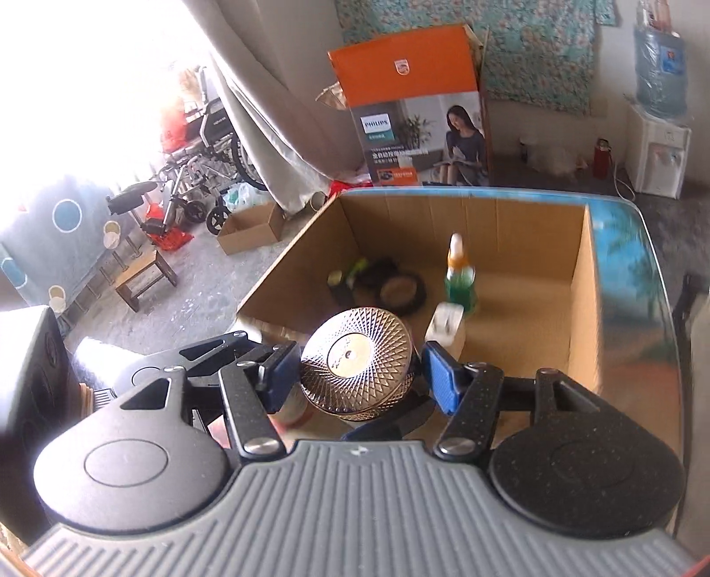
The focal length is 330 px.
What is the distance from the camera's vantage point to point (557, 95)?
4.065ft

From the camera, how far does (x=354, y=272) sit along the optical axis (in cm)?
47.3

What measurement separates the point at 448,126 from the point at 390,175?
306 millimetres

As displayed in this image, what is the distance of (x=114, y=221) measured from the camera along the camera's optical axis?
1.845 m

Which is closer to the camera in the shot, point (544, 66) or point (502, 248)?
point (502, 248)

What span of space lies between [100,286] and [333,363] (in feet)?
8.090

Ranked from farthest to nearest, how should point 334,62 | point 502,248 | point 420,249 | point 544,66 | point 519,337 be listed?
point 544,66 > point 334,62 > point 420,249 > point 502,248 > point 519,337

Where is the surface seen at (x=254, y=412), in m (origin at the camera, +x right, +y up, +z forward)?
(-0.025, -0.033, 0.070)

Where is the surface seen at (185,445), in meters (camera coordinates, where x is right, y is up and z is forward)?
(-0.034, -0.034, 0.052)

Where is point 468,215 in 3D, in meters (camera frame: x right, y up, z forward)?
(0.130, 0.066, 0.378)

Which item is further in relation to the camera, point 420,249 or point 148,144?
point 148,144

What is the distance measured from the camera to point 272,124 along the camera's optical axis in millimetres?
1282

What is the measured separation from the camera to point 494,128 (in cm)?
154.0

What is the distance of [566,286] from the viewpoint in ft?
1.190

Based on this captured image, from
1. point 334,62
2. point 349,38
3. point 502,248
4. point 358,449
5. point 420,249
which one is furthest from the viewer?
point 349,38

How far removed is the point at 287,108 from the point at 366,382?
142.5cm

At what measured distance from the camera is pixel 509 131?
1.507 metres

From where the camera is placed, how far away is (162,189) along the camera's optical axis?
5.642ft

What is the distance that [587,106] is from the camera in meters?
1.184

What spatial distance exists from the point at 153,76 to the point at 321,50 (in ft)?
4.522

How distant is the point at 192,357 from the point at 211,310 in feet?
4.234

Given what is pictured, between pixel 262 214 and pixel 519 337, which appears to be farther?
pixel 262 214

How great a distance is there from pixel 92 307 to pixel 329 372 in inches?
96.09
